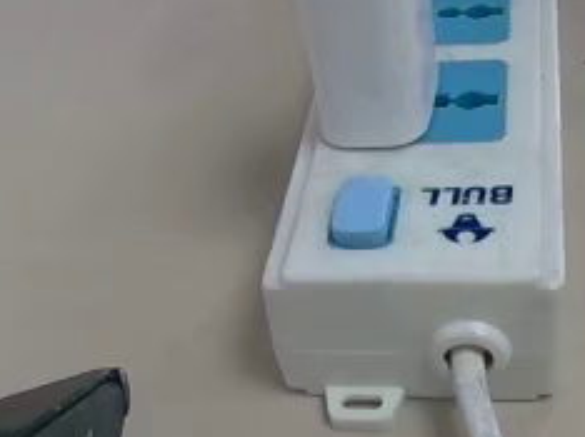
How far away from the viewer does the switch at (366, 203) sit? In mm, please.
185 mm
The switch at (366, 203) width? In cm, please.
1.2 cm
